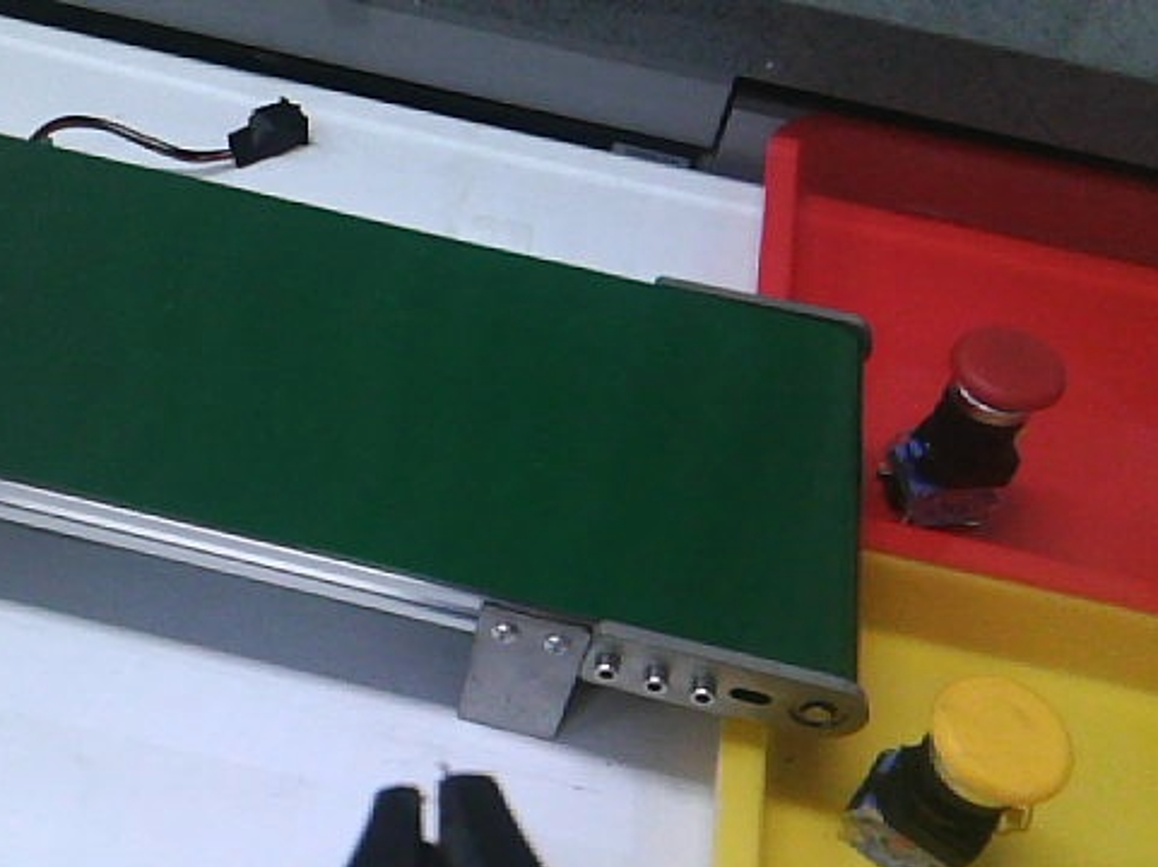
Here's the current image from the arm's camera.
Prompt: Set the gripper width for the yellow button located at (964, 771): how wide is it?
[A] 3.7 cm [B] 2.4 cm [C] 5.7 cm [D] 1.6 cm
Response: [A] 3.7 cm

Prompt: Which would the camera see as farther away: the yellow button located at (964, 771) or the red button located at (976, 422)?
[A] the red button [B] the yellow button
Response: [A] the red button

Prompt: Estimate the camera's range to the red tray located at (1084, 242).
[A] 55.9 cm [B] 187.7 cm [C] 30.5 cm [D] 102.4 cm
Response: [A] 55.9 cm

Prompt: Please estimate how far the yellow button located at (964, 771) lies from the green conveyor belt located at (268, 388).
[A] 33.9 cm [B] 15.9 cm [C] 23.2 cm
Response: [C] 23.2 cm

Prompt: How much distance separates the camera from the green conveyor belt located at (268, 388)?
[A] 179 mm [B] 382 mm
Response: [B] 382 mm

